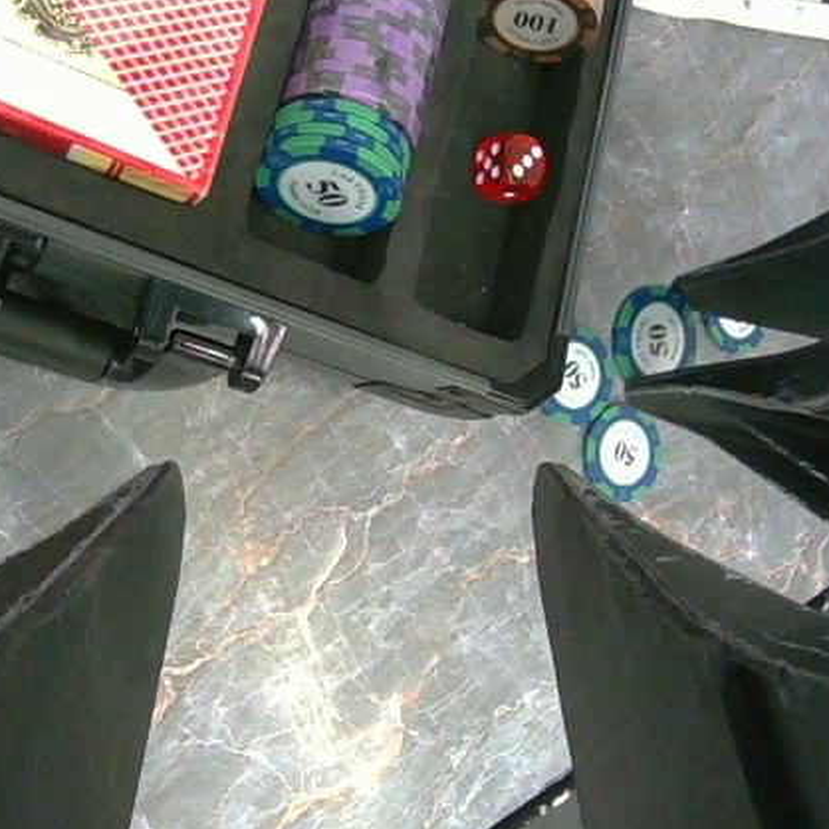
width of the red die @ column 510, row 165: 22 mm
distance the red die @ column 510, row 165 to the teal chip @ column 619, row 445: 138 mm
